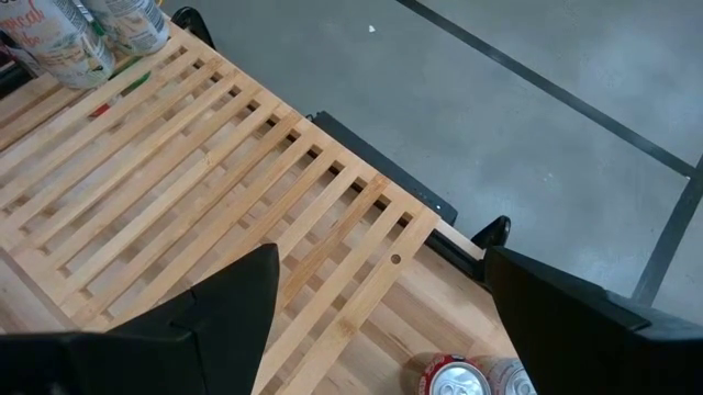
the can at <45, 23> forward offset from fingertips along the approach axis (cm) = 22.0
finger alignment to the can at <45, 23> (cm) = left: 26.4, up: 8.7
